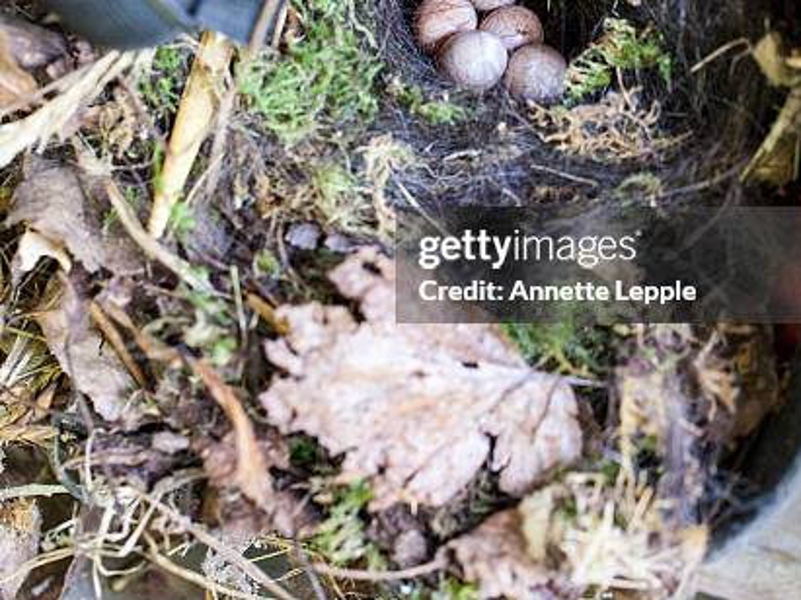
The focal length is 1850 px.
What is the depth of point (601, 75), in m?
0.507
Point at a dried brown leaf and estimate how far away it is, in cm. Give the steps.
Location: (416, 396)
Endpoints: (267, 345), (575, 454)
Size in pixels = sqrt((575 - 267)**2 + (454 - 345)**2) = 327 px
Physical size ~ 7.8 cm
Distance = focal length * physical size / size in pixels = 1850 * 7.8 / 327 = 44.1 cm
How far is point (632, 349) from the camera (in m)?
0.448
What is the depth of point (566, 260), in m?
0.474
